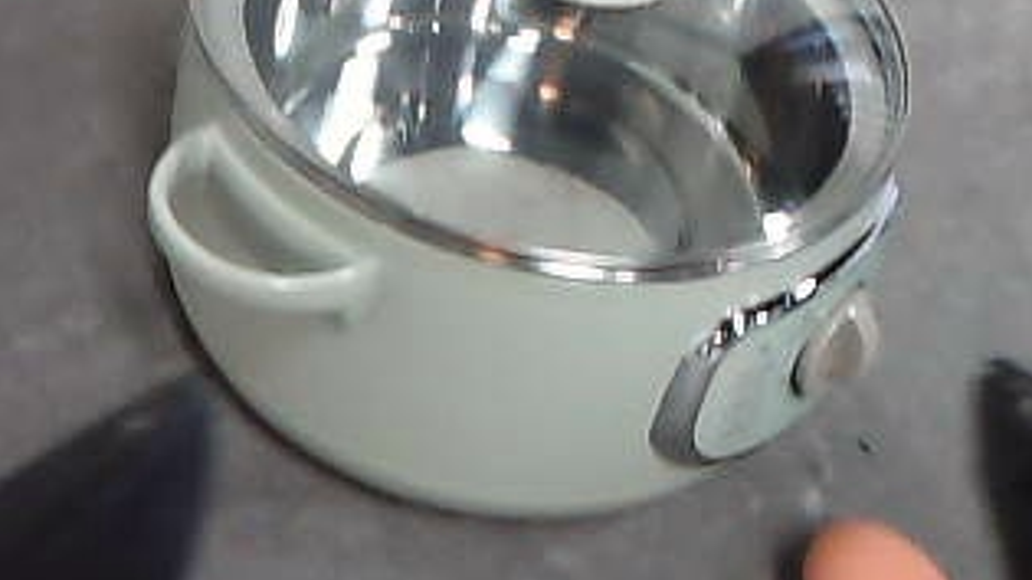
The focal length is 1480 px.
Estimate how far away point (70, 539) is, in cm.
10.2
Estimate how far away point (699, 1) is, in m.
0.557
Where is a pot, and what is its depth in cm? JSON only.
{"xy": [522, 194], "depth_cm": 59.7}
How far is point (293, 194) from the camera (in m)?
0.411
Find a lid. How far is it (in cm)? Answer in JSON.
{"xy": [653, 99], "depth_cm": 58.6}
